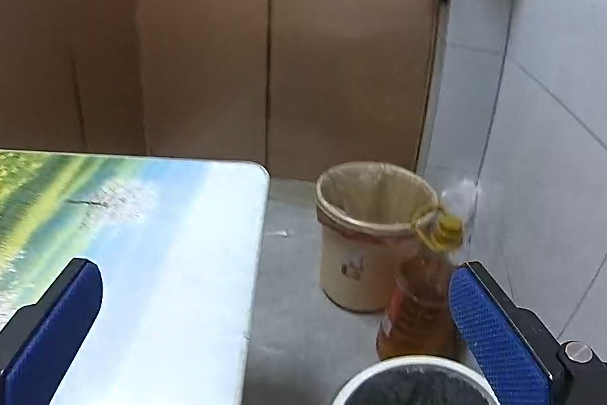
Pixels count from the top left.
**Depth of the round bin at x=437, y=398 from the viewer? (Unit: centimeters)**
48.3 centimeters

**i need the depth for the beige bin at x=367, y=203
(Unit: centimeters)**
99.5 centimeters

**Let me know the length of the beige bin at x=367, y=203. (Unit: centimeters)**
35.5 centimeters

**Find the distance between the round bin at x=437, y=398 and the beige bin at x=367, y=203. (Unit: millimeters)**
560 millimeters

